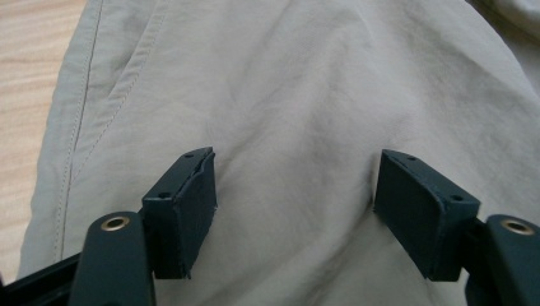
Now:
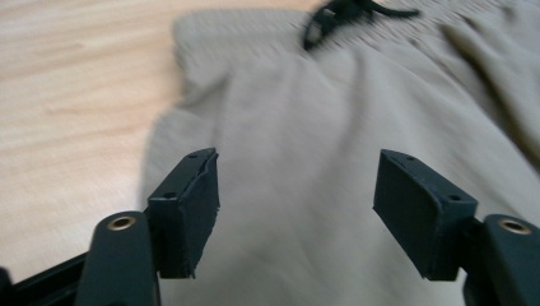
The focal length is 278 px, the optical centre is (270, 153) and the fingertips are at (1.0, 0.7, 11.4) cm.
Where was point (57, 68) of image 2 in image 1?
[11, 15]
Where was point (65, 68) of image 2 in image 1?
[20, 15]
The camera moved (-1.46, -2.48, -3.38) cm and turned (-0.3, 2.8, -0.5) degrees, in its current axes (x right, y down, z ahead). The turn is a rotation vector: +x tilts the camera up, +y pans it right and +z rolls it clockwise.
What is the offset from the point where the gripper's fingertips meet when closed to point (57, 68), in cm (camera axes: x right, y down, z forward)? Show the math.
Match in image 1: (11, 15)
Lens distortion: small
Corrected for the turn = (11, 15) rotated by (0.3, -2.8, 0.5) degrees = (-15, 4)
Disparity in x = -15 - 57 = -72 px
Pixels from centre = -15 - 270 = -285 px
Depth = (focal length · move right - pixels from centre · move ahead) / disparity = (278 · (-1.46) - (-285) · (-3.38)) / (-72) = (-405.88 - 963.3) / (-72) = -1369.18 / (-72) = 19.0 cm
Right of the camera ≈ -14.7 cm
Down from the camera ≈ -5.9 cm
From the fingertips = (right, down, depth) - fingertips = (-14.7, -5.9, 19.0) - (1.0, 0.7, 11.4) = (-15.7, -6.6, 7.6) cm
Between the fingers? no
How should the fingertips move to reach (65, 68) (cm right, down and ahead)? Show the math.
Match in image 1: (20, 15)
Lens distortion: small
Corrected for the turn = (20, 15) rotated by (0.3, -2.8, 0.5) degrees = (-5, 4)
Disparity in x = -5 - 65 = -70 px
Pixels from centre = -5 - 270 = -275 px
Depth = (focal length · move right - pixels from centre · move ahead) / disparity = (278 · (-1.46) - (-275) · (-3.38)) / (-70) = (-405.88 - 929.5) / (-70) = -1335.38 / (-70) = 19.1 cm
Right of the camera ≈ -14.3 cm
Down from the camera ≈ -5.9 cm
From the fingertips = (right, down, depth) - fingertips = (-14.3, -5.9, 19.1) - (1.0, 0.7, 11.4) = (-15.3, -6.6, 7.7) cm
Between the fingers? no
